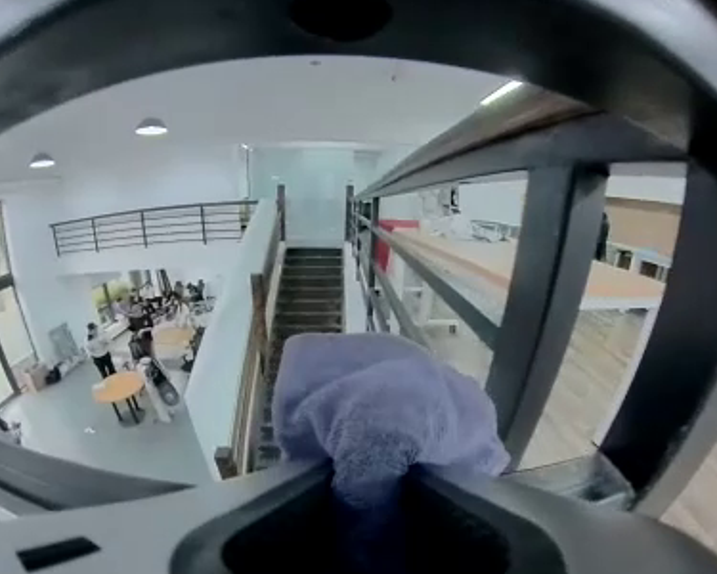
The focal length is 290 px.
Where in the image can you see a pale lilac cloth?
(377, 402)

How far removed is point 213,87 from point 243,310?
4.538m

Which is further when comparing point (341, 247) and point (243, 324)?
point (341, 247)

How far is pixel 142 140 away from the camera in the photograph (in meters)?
5.304

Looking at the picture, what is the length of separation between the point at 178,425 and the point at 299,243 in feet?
14.686

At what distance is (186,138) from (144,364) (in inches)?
185.33

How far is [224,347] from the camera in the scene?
3134 mm

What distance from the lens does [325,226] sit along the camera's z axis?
7499 millimetres

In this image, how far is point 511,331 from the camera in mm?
263

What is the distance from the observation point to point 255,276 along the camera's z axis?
4.221 m

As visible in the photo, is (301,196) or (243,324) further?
(301,196)

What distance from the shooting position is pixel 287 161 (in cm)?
721.0

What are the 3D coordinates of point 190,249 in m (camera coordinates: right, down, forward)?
(-3.813, -0.905, 6.086)

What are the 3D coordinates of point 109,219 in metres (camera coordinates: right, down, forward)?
(-6.063, -1.801, 5.832)

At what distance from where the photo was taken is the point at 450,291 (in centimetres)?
40.8

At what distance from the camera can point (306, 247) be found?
612.2 cm

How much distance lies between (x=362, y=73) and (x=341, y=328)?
4.820m

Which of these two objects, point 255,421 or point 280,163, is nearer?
point 255,421
